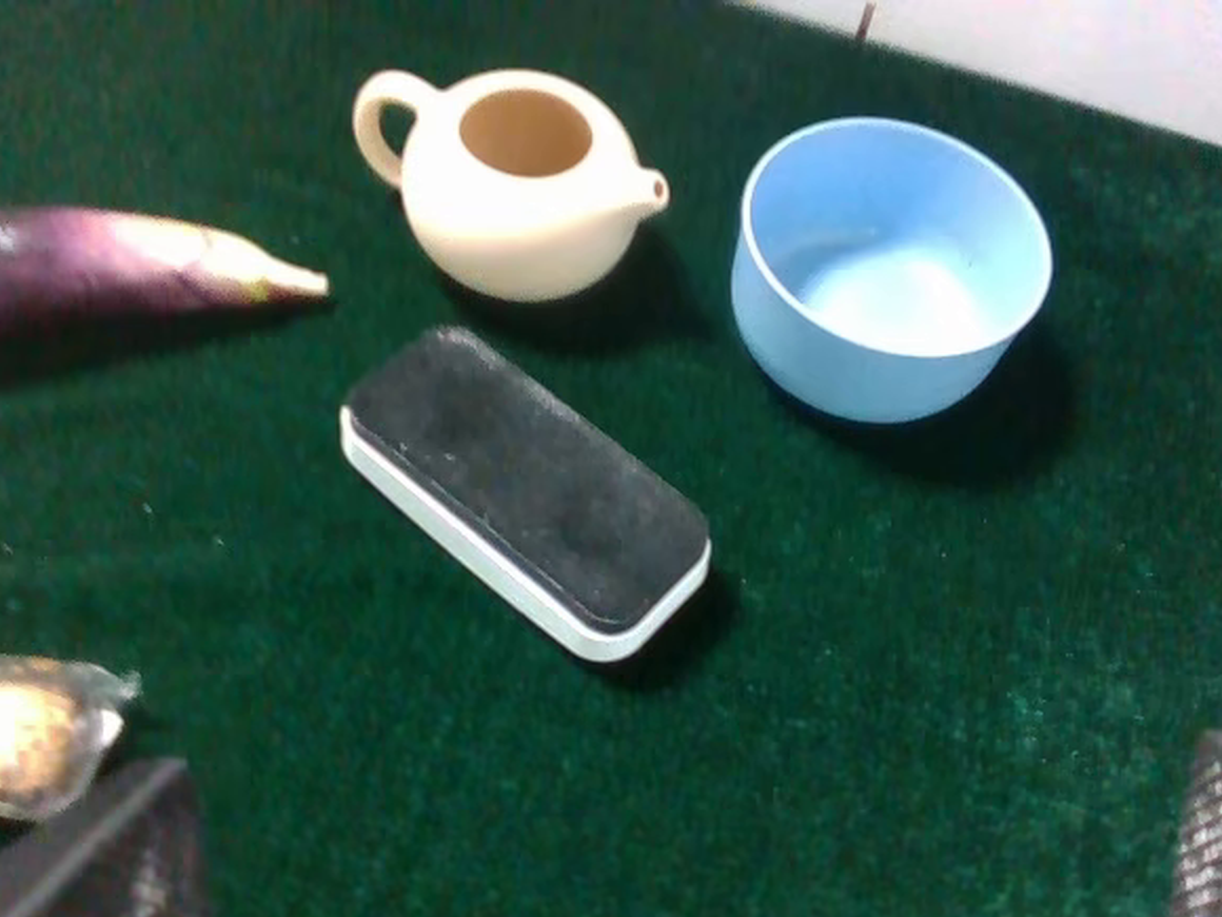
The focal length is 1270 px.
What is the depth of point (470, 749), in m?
0.390
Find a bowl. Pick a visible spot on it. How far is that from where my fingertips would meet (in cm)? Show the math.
Where the fingertips would meet: at (699, 840), depth ~ 12.0 cm
Bowl: at (892, 268), depth ~ 51.8 cm
Ahead = object depth - fingertip depth = 51.8 - 12.0 = 39.8 cm
Right of the fingertips ~ 9.4 cm
Down from the fingertips ~ -13.1 cm
Distance = sqrt(ahead**2 + right**2 + down**2) = sqrt(39.8**2 + 9.4**2 + (-13.1)**2) = 42.9 cm
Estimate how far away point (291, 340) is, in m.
0.463
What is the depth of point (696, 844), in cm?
38.4
